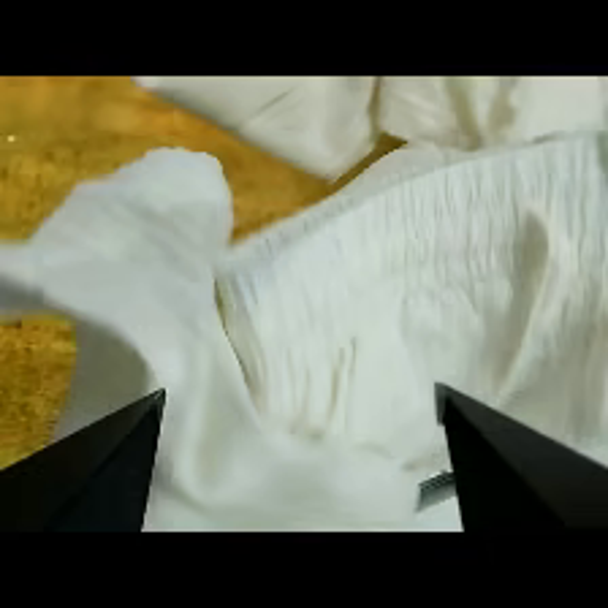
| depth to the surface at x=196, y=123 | 318mm |
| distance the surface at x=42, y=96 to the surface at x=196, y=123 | 71mm |
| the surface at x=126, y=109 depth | 306mm |
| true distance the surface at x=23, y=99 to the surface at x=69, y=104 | 20mm |
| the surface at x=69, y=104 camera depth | 298mm |
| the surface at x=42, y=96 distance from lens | 293mm |
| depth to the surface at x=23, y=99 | 290mm |
